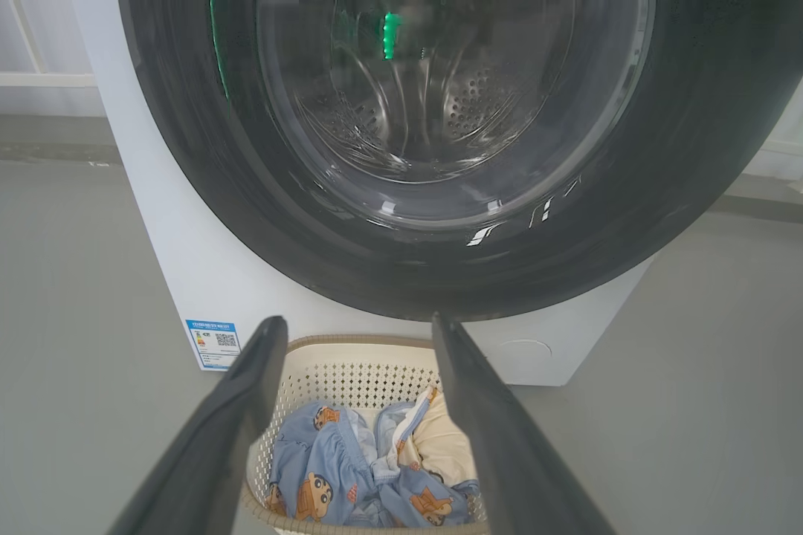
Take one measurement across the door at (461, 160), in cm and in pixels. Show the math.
Physical size ≈ 48.9 cm
Endpoints: (176, 160), (749, 160)
Size in the image = 749 − 176 = 573 px
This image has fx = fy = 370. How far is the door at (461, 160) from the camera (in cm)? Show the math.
Depth = focal length × physical size ÷ size in the image = 370 × 48.9 ÷ 573 = 31.6 cm
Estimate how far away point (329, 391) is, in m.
0.535
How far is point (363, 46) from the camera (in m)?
0.346
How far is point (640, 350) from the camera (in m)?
0.693
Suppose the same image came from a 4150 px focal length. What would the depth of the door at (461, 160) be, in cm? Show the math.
Depth = focal length × physical size ÷ size in the image = 4150 × 48.9 ÷ 573 = 354.2 cm
